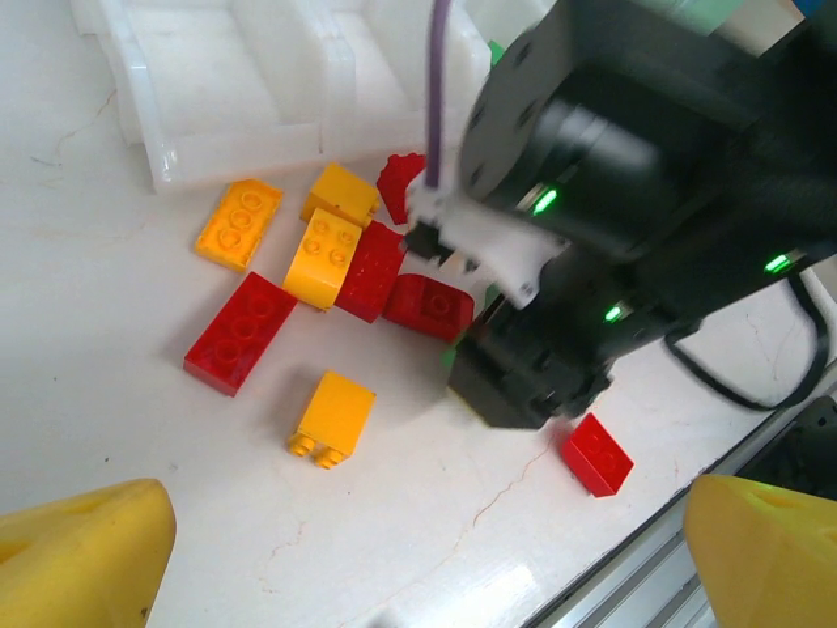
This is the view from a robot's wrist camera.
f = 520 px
Relative to my fingertips, how far to the side is the red lego seen at (225, 353), in centimetres? A rough figure will do.

10 centimeters left, roughly.

Gripper needs to go left or right to reach the yellow brick seen at (318, 271)?

It's left for the yellow brick seen at (318, 271).

Please say distance from gripper finger tip until the yellow lego seen at (332, 421). (Unit: centimetres) A rough figure will do.

About 18 centimeters straight-line.

